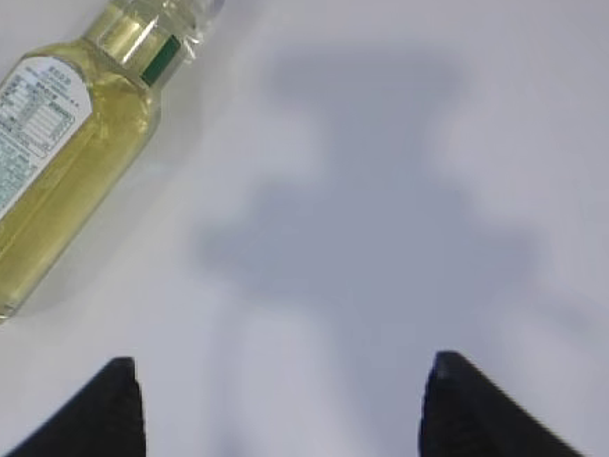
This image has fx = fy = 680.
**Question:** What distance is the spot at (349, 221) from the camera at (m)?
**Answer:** 0.352 m.

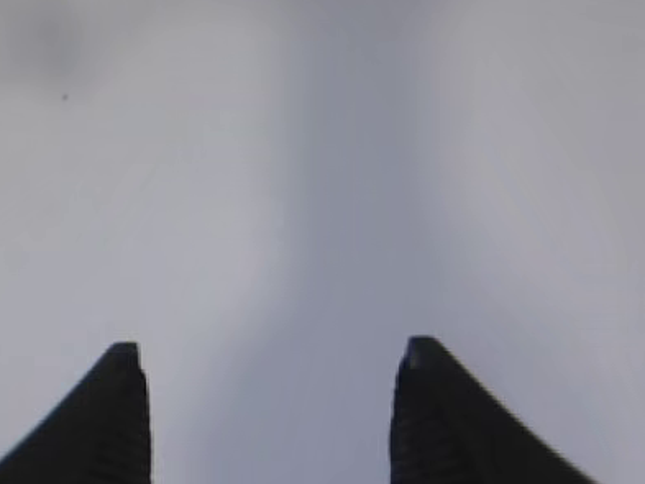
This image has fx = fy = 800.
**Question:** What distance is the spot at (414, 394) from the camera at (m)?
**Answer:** 0.106 m.

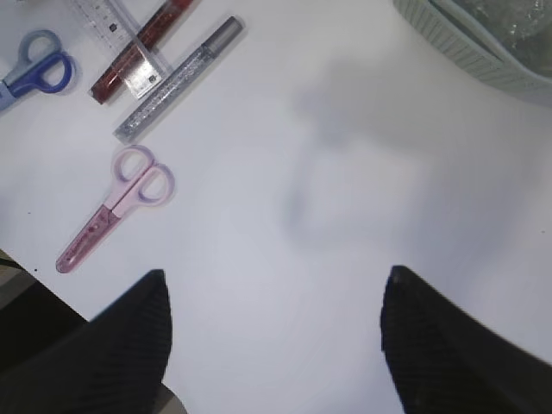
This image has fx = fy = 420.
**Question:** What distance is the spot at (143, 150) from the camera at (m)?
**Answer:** 0.341 m.

